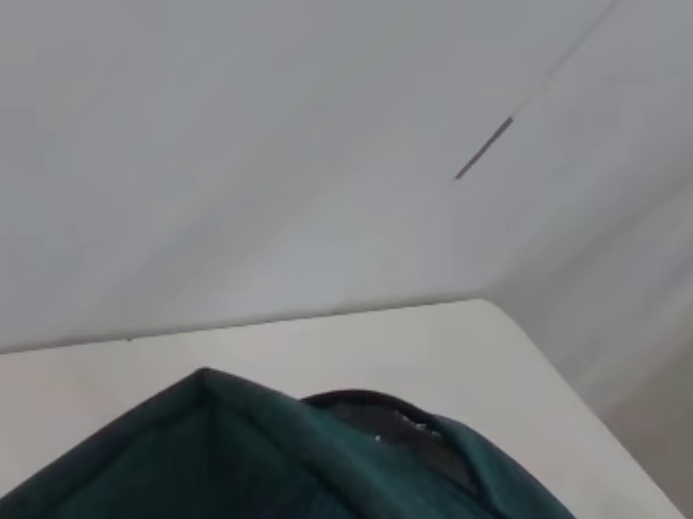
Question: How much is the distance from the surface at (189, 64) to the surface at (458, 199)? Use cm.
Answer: around 28.9 cm

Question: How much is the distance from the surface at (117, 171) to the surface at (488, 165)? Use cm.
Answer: around 27.3 cm

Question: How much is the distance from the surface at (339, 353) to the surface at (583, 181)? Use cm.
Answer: around 21.8 cm

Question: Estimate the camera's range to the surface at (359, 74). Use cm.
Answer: around 47.0 cm

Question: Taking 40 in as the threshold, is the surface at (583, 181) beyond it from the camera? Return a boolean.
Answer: false

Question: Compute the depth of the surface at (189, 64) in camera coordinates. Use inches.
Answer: around 15.4 in

